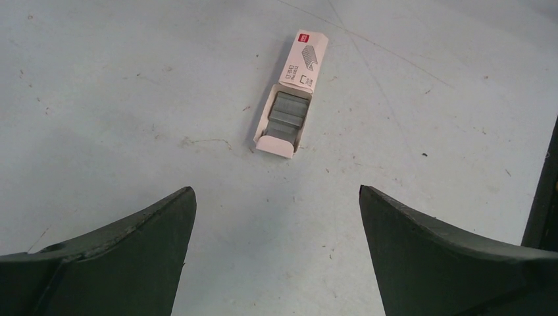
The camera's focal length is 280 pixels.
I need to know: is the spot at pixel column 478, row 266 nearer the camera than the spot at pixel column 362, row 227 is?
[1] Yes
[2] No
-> 1
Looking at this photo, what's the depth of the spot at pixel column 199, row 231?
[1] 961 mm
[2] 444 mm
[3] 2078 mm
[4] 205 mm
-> 4
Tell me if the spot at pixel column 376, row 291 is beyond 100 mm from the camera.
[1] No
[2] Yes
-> 2
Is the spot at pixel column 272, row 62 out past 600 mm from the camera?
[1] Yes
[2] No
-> 2
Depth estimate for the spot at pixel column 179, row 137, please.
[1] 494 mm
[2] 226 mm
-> 2
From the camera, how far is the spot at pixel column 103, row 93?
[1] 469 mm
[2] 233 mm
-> 2
